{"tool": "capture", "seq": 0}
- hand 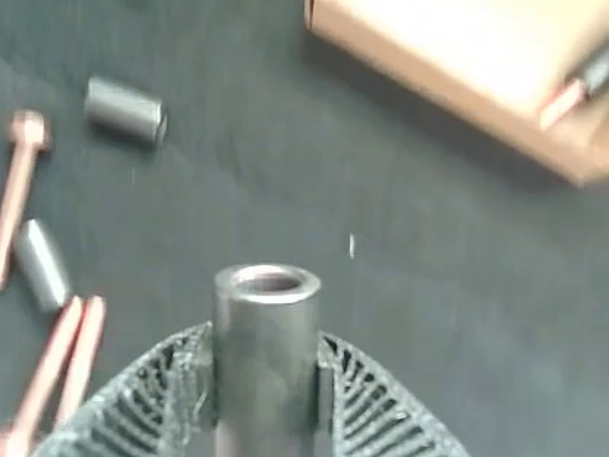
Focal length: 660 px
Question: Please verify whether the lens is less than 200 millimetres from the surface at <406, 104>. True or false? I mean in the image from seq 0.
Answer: false

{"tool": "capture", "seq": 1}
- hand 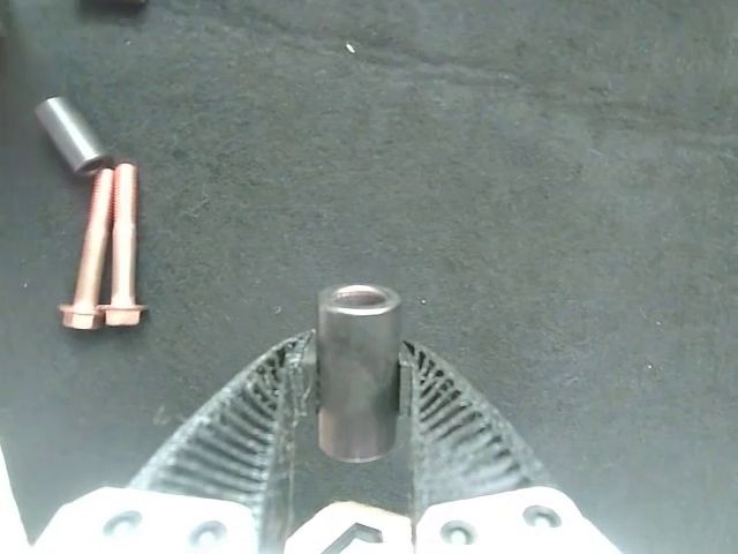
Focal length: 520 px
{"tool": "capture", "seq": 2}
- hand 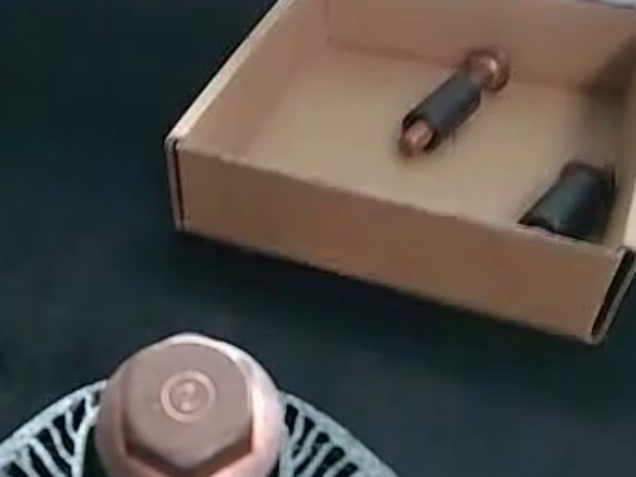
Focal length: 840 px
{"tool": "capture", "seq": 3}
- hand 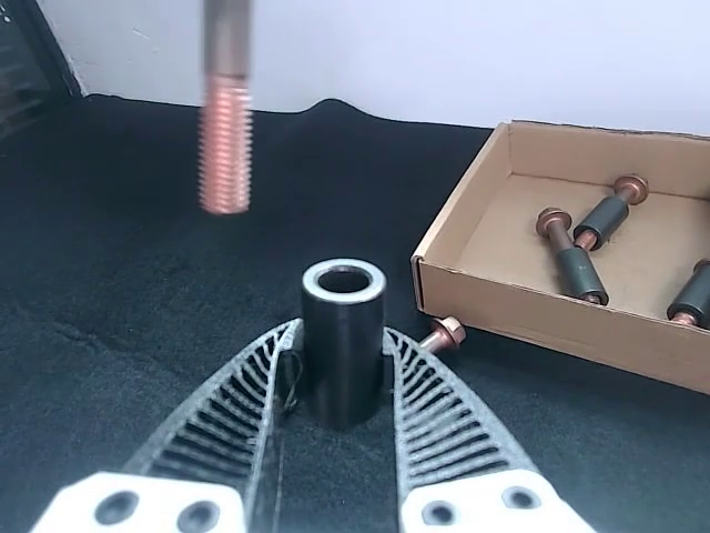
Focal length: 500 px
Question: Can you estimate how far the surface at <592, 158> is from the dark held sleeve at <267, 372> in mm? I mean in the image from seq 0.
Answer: 209 millimetres

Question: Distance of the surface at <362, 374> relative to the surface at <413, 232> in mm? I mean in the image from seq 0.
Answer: 200 millimetres

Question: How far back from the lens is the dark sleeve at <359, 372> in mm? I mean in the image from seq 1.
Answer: 120 millimetres

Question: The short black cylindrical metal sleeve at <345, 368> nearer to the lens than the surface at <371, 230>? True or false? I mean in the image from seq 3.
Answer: true

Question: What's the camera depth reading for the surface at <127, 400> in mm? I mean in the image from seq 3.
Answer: 268 millimetres

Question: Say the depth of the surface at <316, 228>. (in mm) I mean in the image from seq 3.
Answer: 355 millimetres

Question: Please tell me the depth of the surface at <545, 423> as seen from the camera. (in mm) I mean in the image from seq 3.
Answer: 223 millimetres

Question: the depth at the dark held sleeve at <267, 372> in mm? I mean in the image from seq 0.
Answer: 118 millimetres

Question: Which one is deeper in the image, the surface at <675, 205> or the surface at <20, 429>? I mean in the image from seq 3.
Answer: the surface at <675, 205>

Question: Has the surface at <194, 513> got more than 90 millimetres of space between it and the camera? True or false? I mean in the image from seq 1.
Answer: false

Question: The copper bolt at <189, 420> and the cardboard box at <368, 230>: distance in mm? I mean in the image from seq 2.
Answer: 174 millimetres

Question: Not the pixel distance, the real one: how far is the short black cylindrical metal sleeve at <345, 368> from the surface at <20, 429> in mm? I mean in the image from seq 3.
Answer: 235 millimetres

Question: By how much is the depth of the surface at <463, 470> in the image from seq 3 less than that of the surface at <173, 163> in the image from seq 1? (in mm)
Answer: 174 millimetres

